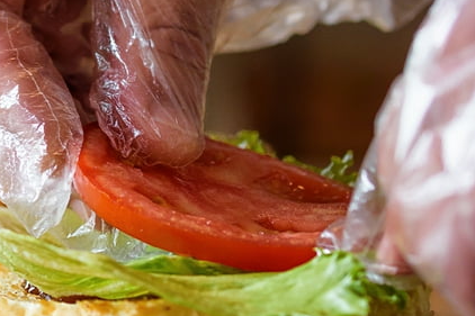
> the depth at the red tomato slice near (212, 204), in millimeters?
The camera is 480 millimeters from the red tomato slice near (212, 204).
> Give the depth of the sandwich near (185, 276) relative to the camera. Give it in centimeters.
I'd estimate 46 centimeters.
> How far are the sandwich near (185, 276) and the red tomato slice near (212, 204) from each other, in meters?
Approximately 0.02 meters.
